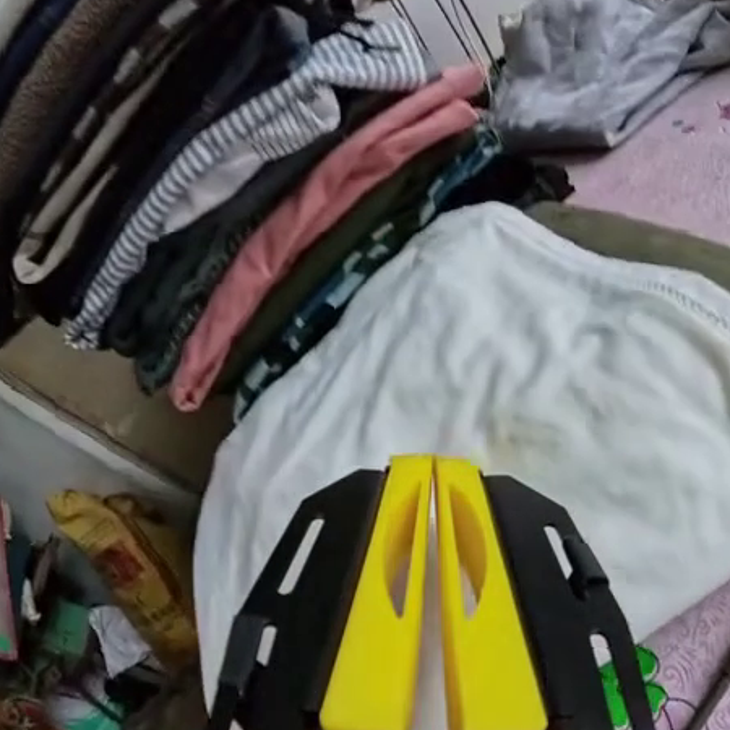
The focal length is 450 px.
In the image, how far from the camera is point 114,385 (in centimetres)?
188.2

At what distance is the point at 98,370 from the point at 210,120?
1.81 metres

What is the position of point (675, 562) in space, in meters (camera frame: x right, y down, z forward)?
(0.111, 0.067, 0.128)

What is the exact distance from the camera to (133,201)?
38.5cm

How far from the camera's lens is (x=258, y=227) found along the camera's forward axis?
43.6 cm

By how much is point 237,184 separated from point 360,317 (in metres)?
0.17

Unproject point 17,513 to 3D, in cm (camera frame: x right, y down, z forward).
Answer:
(-192.5, 69.4, 201.4)

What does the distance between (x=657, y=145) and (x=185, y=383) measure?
569 mm

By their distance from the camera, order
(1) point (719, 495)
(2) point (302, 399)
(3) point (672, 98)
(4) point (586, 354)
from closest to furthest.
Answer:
(1) point (719, 495) < (4) point (586, 354) < (2) point (302, 399) < (3) point (672, 98)

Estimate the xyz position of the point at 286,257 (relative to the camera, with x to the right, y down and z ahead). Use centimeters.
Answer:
(-7.5, -10.3, 43.3)

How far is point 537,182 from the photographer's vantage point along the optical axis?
46.3 centimetres

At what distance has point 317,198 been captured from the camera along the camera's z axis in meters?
0.41

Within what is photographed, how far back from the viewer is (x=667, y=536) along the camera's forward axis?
135 millimetres

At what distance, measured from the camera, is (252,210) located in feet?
1.39

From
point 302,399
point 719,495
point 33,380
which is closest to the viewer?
point 719,495

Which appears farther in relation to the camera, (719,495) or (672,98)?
(672,98)

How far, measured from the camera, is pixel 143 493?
6.914 ft

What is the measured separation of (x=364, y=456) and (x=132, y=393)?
6.317 feet

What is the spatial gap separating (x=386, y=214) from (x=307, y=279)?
0.329 ft

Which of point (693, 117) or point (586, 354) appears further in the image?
point (693, 117)

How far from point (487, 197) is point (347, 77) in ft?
0.62

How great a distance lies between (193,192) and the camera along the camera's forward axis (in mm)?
388

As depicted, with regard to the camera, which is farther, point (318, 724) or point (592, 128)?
point (592, 128)
